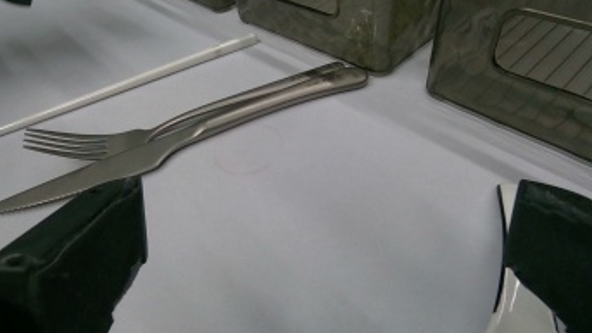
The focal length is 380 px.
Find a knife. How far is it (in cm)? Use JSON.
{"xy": [137, 161], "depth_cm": 21.1}
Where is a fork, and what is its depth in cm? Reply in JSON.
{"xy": [81, 147], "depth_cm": 22.5}
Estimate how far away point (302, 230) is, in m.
0.169
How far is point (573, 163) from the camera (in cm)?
17.3
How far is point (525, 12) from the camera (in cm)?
15.9
